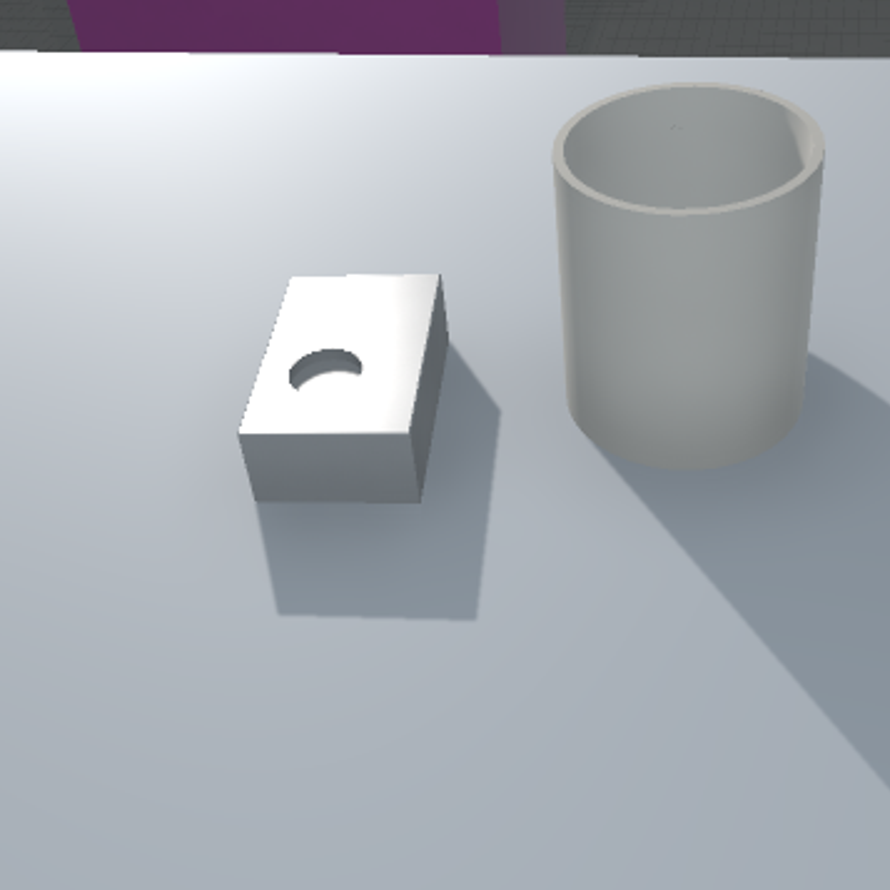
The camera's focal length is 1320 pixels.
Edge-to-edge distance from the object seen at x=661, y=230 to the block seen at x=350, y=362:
41 millimeters
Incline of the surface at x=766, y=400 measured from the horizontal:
90 degrees
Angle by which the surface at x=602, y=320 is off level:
90 degrees
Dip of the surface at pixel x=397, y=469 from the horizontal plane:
90 degrees
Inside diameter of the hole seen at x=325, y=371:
23 millimeters
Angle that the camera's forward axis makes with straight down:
48 degrees
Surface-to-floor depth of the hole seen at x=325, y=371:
5 millimeters
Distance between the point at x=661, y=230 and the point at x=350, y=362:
116 millimeters
